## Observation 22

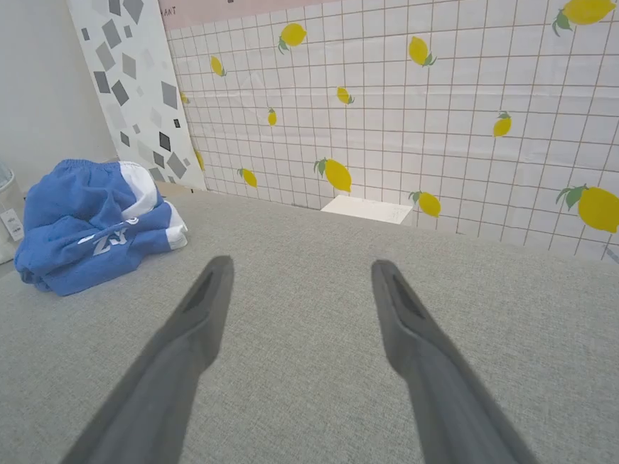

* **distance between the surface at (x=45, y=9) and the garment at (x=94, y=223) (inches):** 55
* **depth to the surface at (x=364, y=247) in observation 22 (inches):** 14
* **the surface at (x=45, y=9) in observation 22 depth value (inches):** 48
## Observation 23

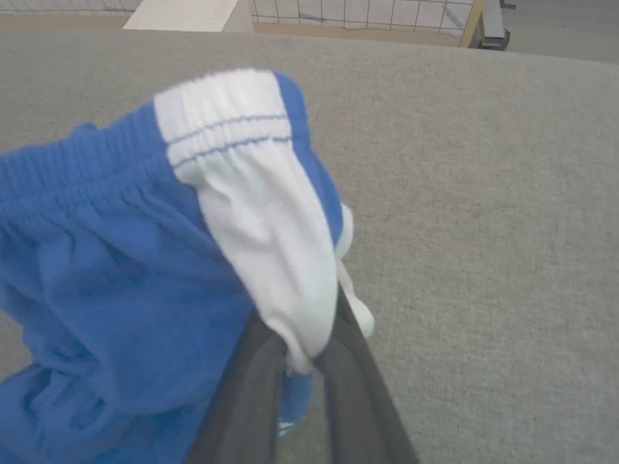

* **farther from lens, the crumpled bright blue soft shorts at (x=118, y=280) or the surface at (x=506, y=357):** surface at (x=506, y=357)
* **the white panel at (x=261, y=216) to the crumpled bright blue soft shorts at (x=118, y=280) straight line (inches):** 2
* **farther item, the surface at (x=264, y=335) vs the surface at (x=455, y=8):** surface at (x=455, y=8)
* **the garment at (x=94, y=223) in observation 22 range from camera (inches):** 14
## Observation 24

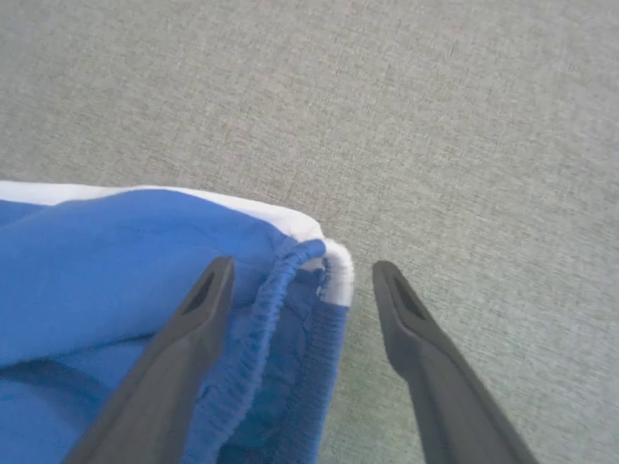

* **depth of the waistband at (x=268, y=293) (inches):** 4
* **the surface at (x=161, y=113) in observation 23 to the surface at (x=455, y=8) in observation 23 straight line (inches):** 31
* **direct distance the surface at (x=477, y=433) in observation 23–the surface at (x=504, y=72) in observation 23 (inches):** 9
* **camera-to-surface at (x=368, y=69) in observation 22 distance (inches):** 32
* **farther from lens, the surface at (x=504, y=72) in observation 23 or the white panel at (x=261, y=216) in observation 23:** surface at (x=504, y=72) in observation 23
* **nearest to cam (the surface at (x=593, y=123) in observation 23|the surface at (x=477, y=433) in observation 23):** surface at (x=477, y=433) in observation 23
